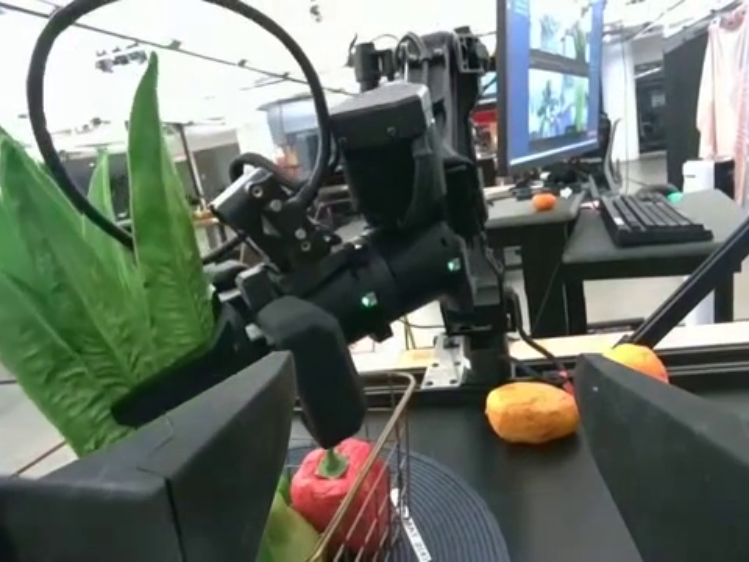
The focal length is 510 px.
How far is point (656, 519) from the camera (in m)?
0.08
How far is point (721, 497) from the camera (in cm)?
6.5
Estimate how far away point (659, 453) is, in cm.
7.8
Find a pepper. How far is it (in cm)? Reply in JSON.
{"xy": [326, 476], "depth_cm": 39.3}
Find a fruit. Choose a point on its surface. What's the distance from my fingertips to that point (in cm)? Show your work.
Where the fingertips would meet: at (438, 374), depth ~ 11.0 cm
Fruit: at (531, 411), depth ~ 49.7 cm
Ahead = object depth - fingertip depth = 49.7 - 11.0 = 38.7 cm
Right of the fingertips ~ 12.8 cm
Down from the fingertips ~ 10.5 cm
Straight-line distance = sqrt(ahead**2 + right**2 + down**2) = sqrt(38.7**2 + 12.8**2 + 10.5**2) = 42.1 cm
